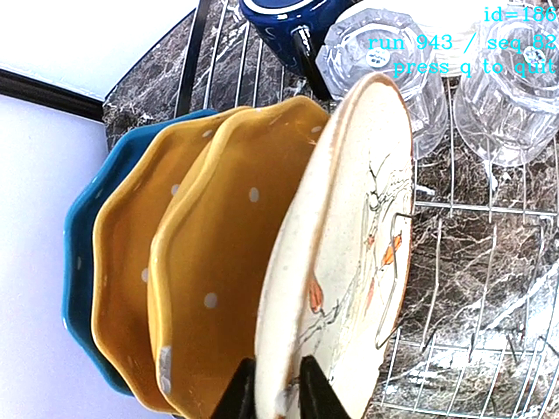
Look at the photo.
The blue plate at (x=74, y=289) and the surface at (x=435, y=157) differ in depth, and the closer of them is the blue plate at (x=74, y=289).
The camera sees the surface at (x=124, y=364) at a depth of 115 millimeters.
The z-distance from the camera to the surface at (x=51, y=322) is 286 millimeters.
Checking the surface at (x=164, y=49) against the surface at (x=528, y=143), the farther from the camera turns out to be the surface at (x=164, y=49).
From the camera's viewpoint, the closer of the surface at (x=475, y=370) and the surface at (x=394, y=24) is the surface at (x=394, y=24).
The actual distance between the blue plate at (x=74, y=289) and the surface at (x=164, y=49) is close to 398 millimeters.
